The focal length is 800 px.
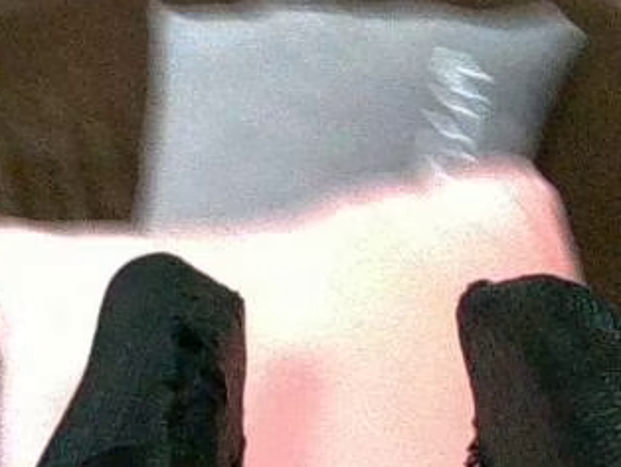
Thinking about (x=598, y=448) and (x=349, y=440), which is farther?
(x=349, y=440)

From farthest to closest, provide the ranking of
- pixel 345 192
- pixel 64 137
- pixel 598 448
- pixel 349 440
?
pixel 64 137 → pixel 345 192 → pixel 349 440 → pixel 598 448

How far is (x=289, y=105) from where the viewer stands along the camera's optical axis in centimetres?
46.3

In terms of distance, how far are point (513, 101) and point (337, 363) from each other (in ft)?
0.714

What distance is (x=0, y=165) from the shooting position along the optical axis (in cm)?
60.5

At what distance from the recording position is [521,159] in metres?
0.457

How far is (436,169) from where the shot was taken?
43.5cm

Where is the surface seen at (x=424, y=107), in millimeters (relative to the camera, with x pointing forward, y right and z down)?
(440, 62, -68)

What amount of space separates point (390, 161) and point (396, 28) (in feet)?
0.266

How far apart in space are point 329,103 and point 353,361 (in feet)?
0.662

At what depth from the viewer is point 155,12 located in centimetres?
59.5

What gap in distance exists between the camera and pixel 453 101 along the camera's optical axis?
1.437 ft

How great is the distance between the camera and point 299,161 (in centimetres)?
45.3

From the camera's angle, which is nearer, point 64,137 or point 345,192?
point 345,192

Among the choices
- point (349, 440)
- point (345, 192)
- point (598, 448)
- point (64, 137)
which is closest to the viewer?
point (598, 448)

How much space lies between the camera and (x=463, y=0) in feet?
1.718

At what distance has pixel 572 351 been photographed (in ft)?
0.244

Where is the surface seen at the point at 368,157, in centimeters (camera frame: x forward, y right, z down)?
(44.3, 3.2, -4.2)

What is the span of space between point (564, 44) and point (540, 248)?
0.630 ft

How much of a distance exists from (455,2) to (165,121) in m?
0.204

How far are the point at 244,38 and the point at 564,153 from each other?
0.203m

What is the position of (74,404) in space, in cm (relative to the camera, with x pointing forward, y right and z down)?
(7.3, -2.1, 1.5)

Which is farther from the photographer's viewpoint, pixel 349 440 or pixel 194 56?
pixel 194 56
